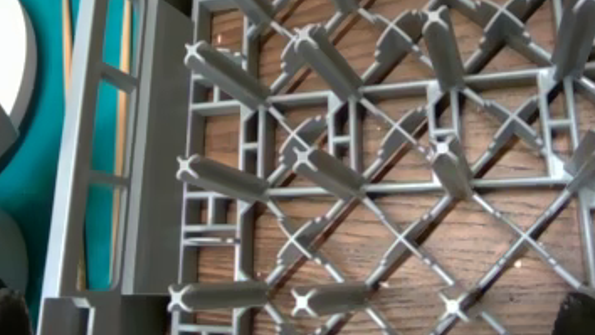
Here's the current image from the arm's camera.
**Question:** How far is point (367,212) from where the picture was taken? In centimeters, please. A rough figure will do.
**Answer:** The camera is 29 centimeters from point (367,212).

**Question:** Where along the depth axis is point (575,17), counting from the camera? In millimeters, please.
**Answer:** Estimated at 193 millimeters.

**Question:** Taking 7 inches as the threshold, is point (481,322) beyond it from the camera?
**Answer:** Yep

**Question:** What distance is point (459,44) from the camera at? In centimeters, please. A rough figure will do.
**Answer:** That's 29 centimeters.

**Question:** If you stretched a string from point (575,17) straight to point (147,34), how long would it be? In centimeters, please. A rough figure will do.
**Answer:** 21 centimeters or so.

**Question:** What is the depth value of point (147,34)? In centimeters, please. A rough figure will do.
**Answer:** Approximately 29 centimeters.

